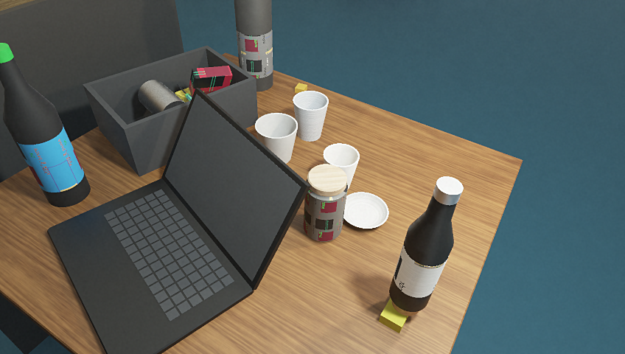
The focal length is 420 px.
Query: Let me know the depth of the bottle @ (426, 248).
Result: Roughly 52.1 cm
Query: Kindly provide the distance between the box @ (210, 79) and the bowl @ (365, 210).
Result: Roughly 44.1 cm
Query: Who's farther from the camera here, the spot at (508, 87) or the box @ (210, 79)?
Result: The spot at (508, 87)
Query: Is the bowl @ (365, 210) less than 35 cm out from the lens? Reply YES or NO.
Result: NO
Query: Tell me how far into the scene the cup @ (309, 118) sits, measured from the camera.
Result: Roughly 91.2 cm
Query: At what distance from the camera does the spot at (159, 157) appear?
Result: Roughly 86.5 cm
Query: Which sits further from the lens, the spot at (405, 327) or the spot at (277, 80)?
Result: The spot at (277, 80)
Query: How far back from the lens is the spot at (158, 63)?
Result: Roughly 95.9 cm
